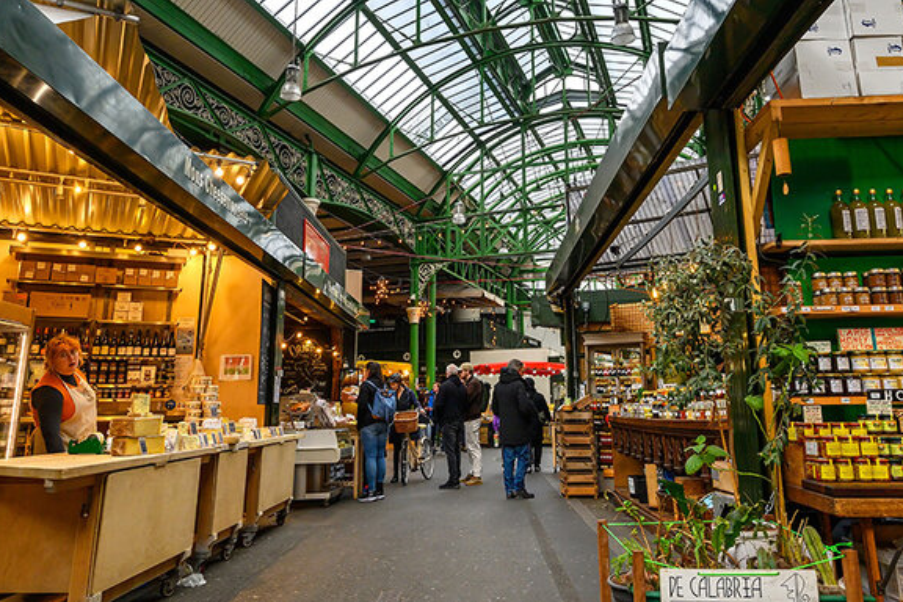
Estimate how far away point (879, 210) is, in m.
4.992
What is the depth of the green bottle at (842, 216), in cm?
505.9
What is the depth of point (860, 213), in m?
5.012
